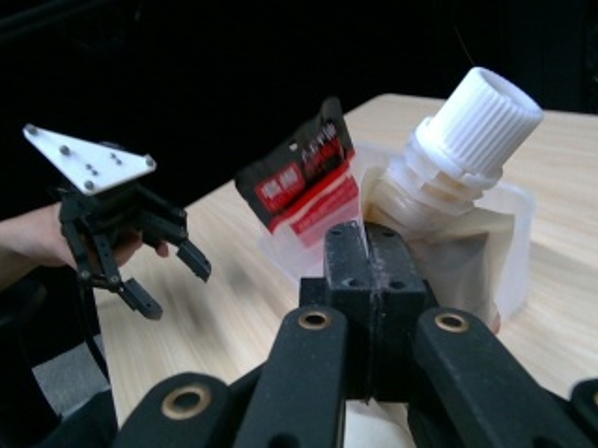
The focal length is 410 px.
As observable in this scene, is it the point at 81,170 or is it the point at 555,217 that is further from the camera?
the point at 555,217

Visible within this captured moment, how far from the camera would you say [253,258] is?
48.1cm

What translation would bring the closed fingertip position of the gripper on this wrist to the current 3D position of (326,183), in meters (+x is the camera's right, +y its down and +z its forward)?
(0.010, -0.043, 0.254)

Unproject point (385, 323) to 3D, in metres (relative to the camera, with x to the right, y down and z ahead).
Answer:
(0.017, 0.019, 0.077)

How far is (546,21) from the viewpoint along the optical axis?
3.866 feet

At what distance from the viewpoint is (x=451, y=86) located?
4.938ft

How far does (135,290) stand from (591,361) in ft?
1.107

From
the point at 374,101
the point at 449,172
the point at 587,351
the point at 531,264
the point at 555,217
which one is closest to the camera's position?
the point at 449,172

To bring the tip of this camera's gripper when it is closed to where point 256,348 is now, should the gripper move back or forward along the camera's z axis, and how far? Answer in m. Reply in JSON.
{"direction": "forward", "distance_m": 0.252}

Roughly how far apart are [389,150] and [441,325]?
32.5cm

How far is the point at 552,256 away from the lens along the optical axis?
0.324 meters

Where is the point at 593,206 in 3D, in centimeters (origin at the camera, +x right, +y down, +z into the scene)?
(26.6, -1.6, 35.1)

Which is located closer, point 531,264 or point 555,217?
point 531,264

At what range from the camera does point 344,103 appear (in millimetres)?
1379

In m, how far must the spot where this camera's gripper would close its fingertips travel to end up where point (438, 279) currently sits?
0.029

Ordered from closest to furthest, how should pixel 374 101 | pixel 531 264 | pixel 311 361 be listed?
pixel 311 361
pixel 531 264
pixel 374 101

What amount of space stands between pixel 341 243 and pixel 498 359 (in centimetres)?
4.9

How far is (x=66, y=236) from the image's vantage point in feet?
1.156

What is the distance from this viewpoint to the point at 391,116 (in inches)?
26.73

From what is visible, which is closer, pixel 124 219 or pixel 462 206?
pixel 462 206

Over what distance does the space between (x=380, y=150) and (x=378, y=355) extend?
32.8 centimetres

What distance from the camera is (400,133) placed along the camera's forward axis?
0.612 metres

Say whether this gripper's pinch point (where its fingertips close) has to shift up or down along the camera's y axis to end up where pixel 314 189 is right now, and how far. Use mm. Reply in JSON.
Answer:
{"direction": "up", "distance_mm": 37}

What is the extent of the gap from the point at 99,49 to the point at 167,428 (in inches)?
45.63

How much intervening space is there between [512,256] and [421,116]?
429 millimetres

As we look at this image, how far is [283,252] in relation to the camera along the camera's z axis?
1.206ft

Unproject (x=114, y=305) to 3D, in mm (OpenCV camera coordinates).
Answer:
(-225, 100, 508)
